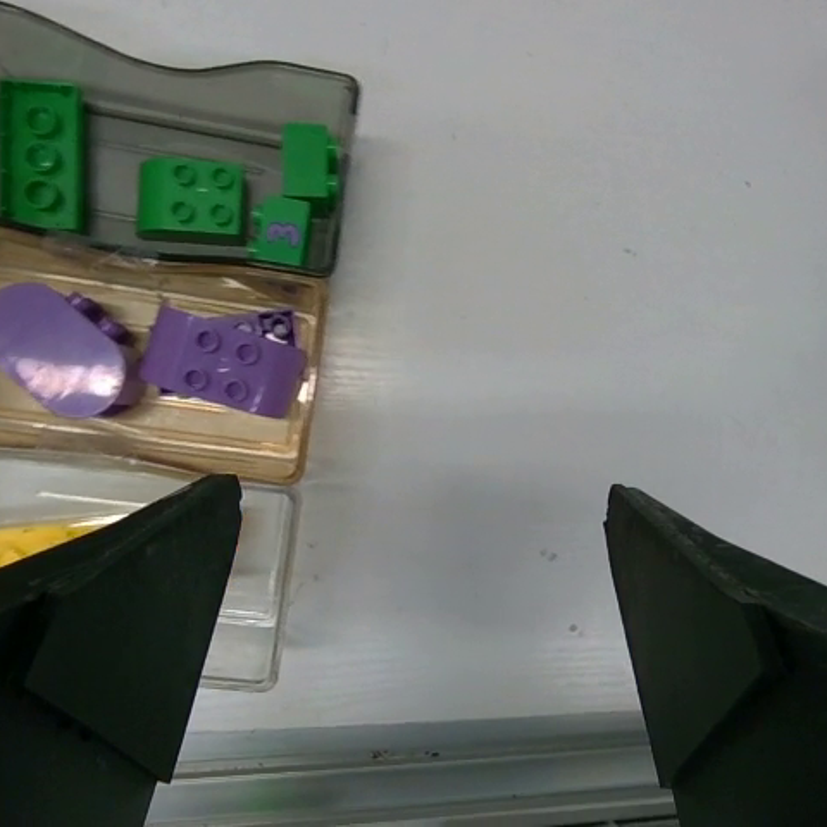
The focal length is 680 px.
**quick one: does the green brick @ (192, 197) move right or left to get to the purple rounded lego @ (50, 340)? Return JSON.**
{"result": "left"}

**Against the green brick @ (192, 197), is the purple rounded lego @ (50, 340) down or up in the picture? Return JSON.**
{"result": "down"}

